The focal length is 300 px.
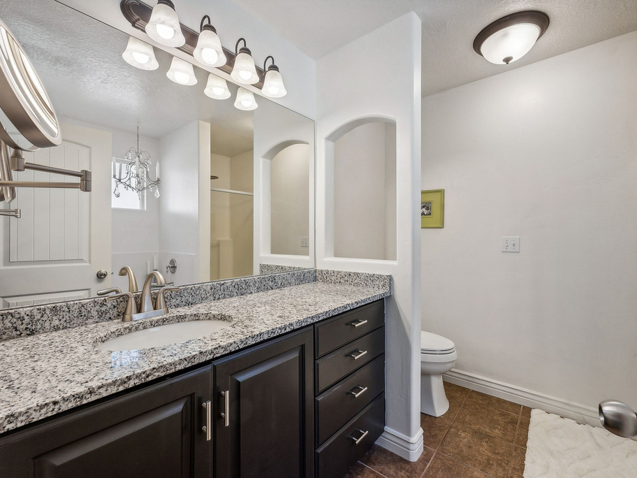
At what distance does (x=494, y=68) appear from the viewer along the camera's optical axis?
2097 millimetres

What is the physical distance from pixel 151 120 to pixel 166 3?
452mm

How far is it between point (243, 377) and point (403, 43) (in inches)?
70.7

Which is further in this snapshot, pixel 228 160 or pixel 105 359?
pixel 228 160

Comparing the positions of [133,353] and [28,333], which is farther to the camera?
[28,333]

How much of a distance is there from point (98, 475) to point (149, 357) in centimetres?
25

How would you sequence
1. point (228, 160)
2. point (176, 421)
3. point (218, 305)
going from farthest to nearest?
point (228, 160) → point (218, 305) → point (176, 421)

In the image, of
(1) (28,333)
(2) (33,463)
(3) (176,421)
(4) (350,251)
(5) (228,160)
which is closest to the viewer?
(2) (33,463)

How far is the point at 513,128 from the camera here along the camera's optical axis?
2.11m

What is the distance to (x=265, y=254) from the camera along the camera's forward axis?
1.85 meters

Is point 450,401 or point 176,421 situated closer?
point 176,421

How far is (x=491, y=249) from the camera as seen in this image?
7.23 feet

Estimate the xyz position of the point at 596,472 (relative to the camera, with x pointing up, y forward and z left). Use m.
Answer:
(-1.15, 1.40, -1.38)

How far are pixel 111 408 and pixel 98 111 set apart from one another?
107 centimetres

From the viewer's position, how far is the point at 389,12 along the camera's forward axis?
160 cm

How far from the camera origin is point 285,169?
1976 mm

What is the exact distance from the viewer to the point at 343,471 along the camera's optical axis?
137 cm

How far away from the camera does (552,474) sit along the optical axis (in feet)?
4.61

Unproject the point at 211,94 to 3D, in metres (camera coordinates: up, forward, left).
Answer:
(0.74, 1.54, 0.54)

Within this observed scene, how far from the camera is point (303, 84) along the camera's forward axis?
78.4 inches

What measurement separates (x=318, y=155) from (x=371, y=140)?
0.98 metres

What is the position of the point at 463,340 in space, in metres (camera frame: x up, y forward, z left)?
(-0.82, 2.34, -1.17)

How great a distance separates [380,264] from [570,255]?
4.34 feet
